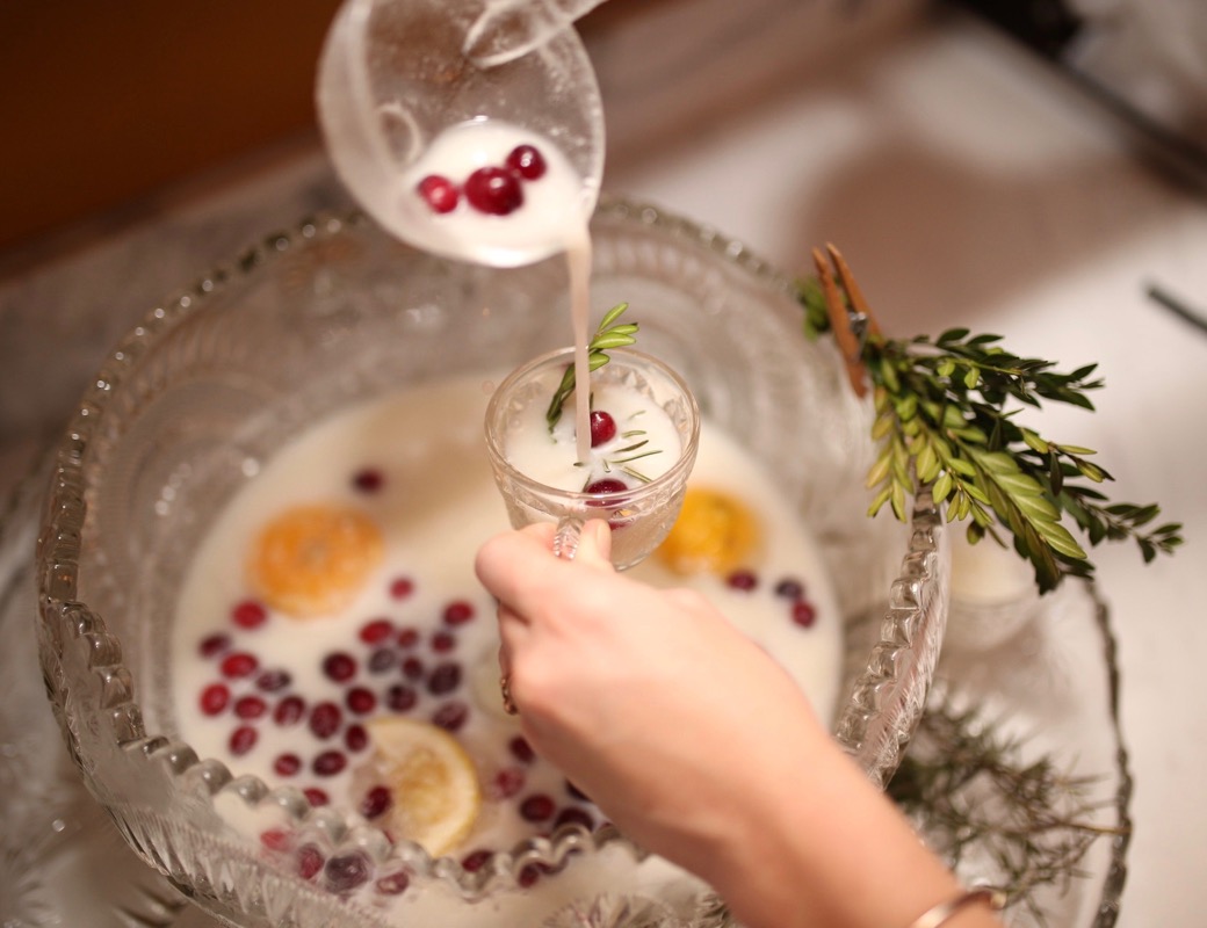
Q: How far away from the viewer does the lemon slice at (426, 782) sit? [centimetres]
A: About 61.8 cm
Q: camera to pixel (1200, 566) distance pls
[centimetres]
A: About 71.2 cm
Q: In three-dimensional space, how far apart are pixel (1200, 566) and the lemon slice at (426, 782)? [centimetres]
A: About 34.3 cm
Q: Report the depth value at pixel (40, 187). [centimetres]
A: About 67.5 cm
